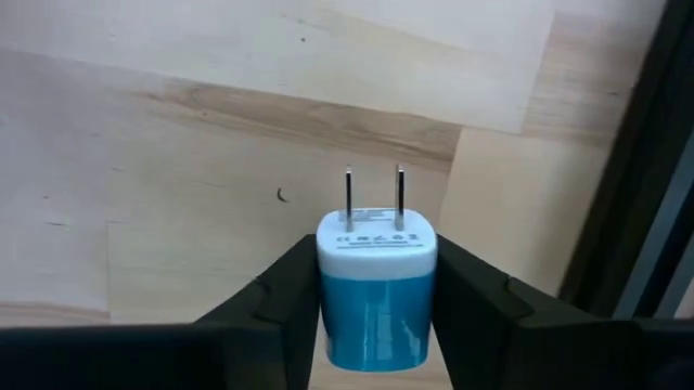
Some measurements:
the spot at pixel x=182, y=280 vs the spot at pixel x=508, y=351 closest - the spot at pixel x=508, y=351
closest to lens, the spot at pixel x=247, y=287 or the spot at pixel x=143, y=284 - the spot at pixel x=247, y=287
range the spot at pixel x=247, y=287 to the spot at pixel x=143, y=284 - 56 millimetres
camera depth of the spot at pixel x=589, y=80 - 98 millimetres
